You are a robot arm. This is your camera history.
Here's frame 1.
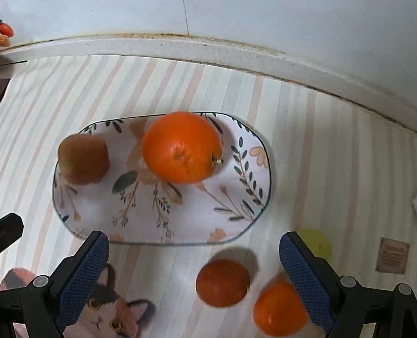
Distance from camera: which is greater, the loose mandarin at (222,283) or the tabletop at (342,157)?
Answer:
The tabletop, I'd say.
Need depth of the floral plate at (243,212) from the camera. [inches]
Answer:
9.9 inches from the camera.
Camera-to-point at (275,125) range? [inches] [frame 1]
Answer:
Looks like 12.0 inches.
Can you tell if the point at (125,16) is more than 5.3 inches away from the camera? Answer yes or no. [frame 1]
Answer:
Yes
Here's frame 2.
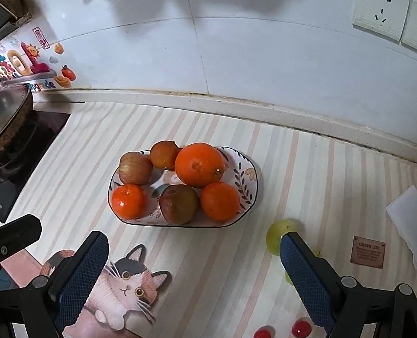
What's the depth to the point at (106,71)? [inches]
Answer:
About 20.5 inches.
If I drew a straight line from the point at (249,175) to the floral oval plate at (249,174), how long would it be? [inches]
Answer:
Estimated: 0.1 inches.
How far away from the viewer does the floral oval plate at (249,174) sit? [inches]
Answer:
Roughly 15.7 inches.
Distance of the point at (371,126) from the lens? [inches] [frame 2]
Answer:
Roughly 15.3 inches from the viewpoint.
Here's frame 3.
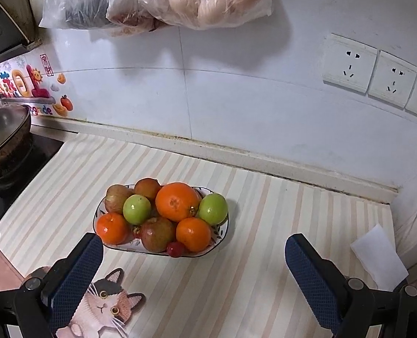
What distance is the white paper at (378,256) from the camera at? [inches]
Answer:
Roughly 13.9 inches.
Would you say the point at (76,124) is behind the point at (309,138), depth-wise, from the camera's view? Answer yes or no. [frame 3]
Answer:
Yes
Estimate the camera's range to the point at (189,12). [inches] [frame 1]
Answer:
I'd say 10.3 inches.
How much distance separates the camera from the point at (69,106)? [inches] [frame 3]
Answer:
Estimated at 24.8 inches.
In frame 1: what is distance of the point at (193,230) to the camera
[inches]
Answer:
It's roughly 9.8 inches from the lens.
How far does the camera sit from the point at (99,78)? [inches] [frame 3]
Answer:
20.1 inches, roughly.
